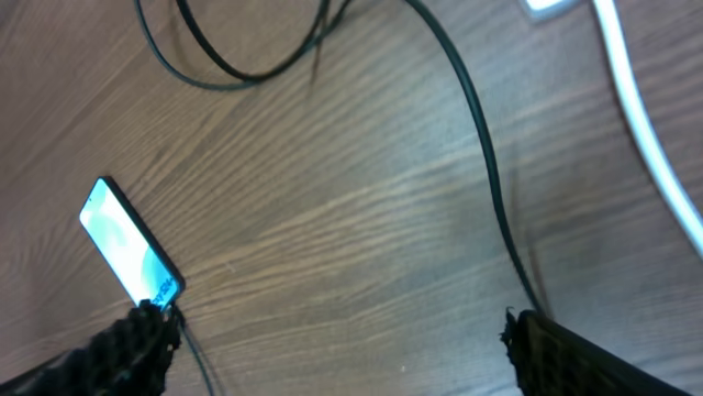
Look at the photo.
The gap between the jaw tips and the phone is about 14.3 in.
